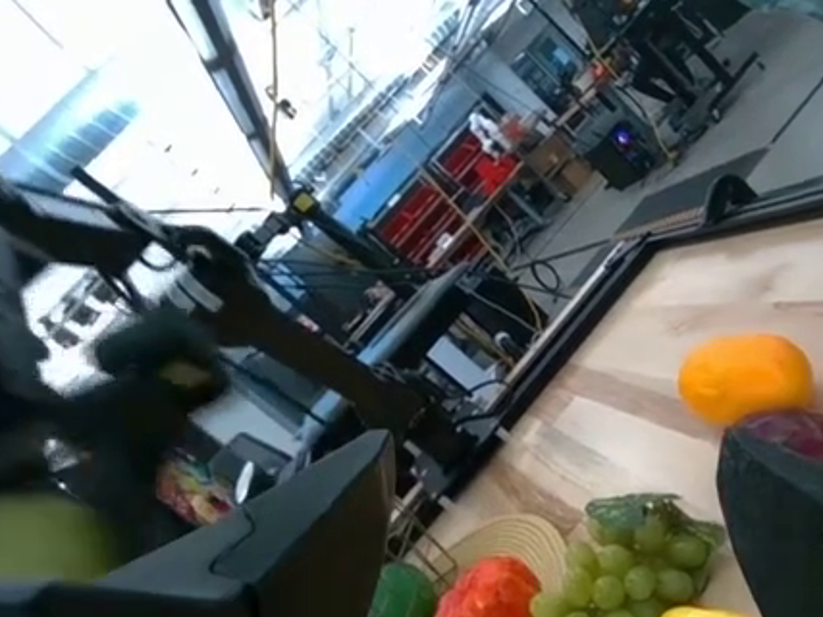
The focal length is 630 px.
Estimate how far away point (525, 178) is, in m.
5.121
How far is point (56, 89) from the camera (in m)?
3.355
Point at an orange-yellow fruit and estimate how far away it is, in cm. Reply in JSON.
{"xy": [746, 375], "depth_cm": 36.9}
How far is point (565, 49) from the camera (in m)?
4.940
